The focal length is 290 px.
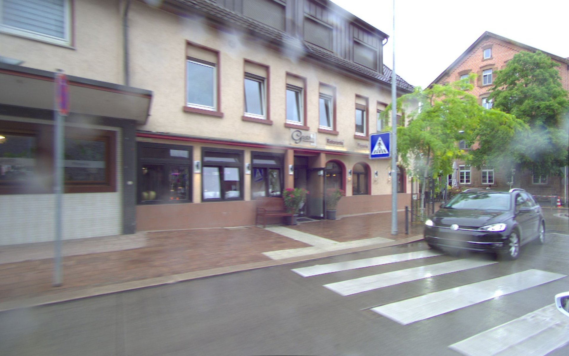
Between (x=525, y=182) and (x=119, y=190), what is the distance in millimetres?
35836

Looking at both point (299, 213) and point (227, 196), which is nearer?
point (227, 196)

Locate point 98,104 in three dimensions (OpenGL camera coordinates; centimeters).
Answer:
(-419, 161, -651)

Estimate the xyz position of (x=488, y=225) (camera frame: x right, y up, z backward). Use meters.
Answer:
(4.16, -0.89, -6.03)

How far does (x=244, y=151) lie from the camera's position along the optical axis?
10.0m

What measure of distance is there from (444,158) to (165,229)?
9.64 meters

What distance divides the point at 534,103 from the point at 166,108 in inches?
1178

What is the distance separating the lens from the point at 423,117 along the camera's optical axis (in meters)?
10.7

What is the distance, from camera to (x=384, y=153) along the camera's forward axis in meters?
9.19

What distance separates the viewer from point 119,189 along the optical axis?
731 centimetres

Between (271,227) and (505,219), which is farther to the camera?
(271,227)

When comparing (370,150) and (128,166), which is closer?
(128,166)

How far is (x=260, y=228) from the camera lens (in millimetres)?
9990

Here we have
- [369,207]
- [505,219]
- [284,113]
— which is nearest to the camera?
[505,219]

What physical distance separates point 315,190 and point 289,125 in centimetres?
288

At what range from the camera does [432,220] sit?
22.8 feet

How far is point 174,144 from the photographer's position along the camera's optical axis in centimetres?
847

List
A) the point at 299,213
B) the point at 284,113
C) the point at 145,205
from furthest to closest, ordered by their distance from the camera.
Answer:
1. the point at 299,213
2. the point at 284,113
3. the point at 145,205

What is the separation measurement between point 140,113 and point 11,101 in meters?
2.38

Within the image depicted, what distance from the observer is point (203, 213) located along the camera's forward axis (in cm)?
890

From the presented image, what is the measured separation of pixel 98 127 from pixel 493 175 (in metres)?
35.7

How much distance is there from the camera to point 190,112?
8.83 metres

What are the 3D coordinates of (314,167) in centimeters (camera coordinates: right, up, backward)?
(115, 52, -1219)
